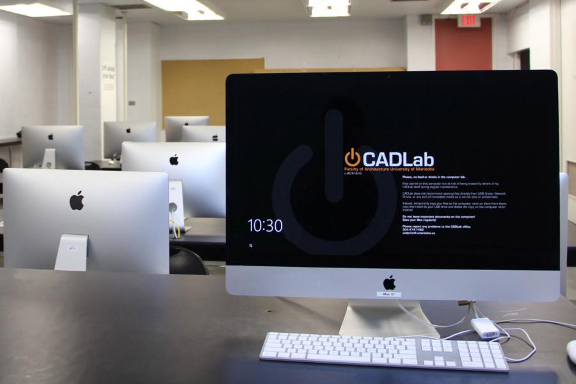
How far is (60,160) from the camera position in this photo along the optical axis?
13.9 feet

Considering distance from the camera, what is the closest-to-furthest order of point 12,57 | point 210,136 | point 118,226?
1. point 118,226
2. point 210,136
3. point 12,57

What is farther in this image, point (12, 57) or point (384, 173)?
point (12, 57)

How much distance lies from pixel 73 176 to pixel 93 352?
0.74m

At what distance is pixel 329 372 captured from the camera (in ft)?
3.18

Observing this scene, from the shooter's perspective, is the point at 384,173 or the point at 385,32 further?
the point at 385,32

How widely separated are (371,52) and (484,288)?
8611 mm

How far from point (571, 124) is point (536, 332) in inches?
223

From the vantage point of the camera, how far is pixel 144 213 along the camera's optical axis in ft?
5.07

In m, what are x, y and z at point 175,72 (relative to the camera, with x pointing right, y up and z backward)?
(-2.01, 2.13, -9.80)

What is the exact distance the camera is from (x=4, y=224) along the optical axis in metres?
1.63

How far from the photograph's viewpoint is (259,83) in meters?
1.14

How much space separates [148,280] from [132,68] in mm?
8747

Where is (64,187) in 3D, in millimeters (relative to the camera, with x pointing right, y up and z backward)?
(-654, 12, -1608)

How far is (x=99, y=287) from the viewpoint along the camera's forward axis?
4.72ft

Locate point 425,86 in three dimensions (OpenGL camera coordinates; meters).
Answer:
(0.28, 0.21, -1.10)

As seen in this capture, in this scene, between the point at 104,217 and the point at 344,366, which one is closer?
the point at 344,366

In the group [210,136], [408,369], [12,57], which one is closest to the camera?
[408,369]

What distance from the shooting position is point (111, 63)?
26.6 feet

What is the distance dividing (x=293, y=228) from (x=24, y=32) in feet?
29.7

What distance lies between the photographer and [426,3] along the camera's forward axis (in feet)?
25.7

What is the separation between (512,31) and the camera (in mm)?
8469

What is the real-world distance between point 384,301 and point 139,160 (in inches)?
61.5
